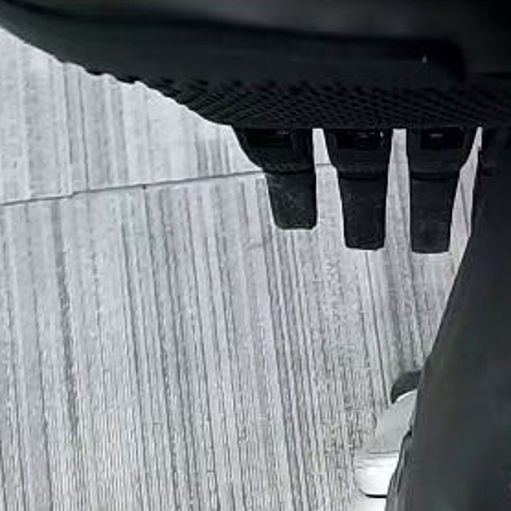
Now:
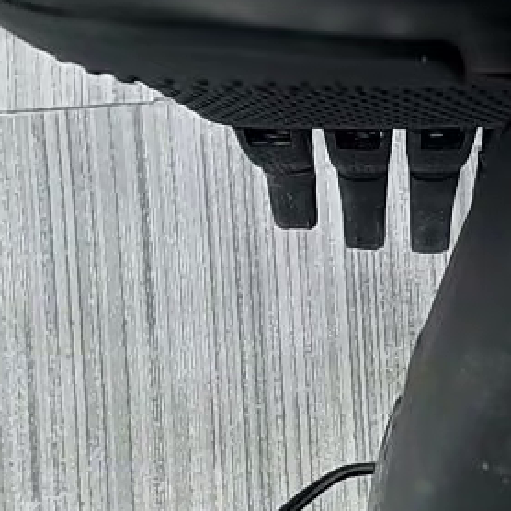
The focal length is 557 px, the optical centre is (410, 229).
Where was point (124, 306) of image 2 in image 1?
[44, 406]
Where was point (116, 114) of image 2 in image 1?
[34, 210]
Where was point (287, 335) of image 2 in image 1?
[219, 422]
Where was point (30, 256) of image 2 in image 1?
out of view
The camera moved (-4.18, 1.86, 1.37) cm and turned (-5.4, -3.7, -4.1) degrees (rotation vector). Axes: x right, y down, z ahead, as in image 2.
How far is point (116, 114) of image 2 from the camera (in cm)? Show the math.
In image 1: (34, 210)
Lens distortion: small
Without the rotation = (34, 210) rotated by (5.4, 3.7, 4.1) degrees = (85, 134)
Disparity in x = 85 - 116 = -31 px
Pixels from centre = 85 - 410 = -325 px
Depth = (focal length × move right - pixels from centre × move ahead) / disparity = (557 × (-4.18) - (-325) × 1.37) / (-31) = (-2328.26 - (-445.25)) / (-31) = -1883.01 / (-31) = 60.7 cm
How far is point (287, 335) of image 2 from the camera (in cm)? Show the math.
In image 1: (219, 422)
Lens distortion: small
Without the rotation = (219, 422) rotated by (5.4, 3.7, 4.1) degrees = (252, 350)
Disparity in x = 252 - 287 = -35 px
Pixels from centre = 252 - 410 = -158 px
Depth = (focal length × move right - pixels from centre × move ahead) / disparity = (557 × (-4.18) - (-158) × 1.37) / (-35) = (-2328.26 - (-216.46)) / (-35) = -2111.8 / (-35) = 60.3 cm
